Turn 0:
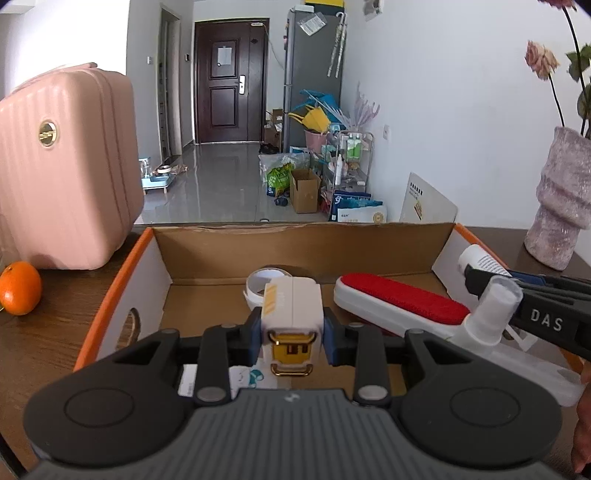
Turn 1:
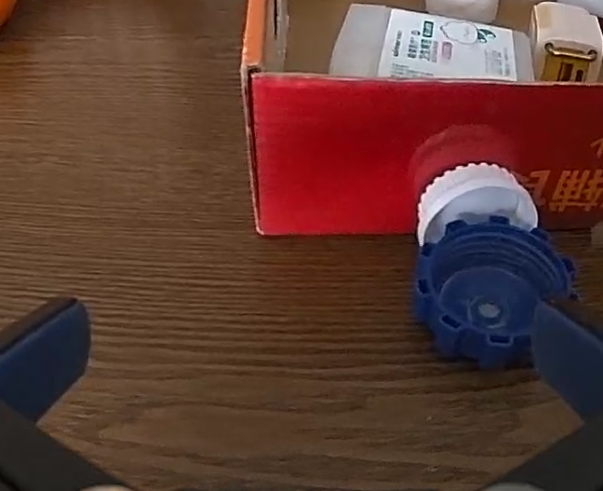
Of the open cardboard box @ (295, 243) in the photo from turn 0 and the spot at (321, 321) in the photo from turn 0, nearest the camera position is the spot at (321, 321) in the photo from turn 0.
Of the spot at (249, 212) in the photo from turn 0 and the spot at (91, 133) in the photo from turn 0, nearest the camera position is the spot at (91, 133) in the photo from turn 0.
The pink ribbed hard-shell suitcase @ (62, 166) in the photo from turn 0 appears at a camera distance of 7.6 in.
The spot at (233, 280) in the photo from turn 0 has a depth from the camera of 11.1 in.
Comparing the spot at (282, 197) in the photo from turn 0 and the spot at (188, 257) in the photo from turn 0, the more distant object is the spot at (282, 197) in the photo from turn 0.
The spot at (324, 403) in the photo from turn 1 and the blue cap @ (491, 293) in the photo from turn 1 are 2.6 in apart.
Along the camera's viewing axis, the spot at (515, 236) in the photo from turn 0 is 16.8 in out.
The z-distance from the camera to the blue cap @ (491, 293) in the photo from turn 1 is 9.0 in.
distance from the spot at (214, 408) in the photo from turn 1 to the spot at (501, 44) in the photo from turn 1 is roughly 7.6 in
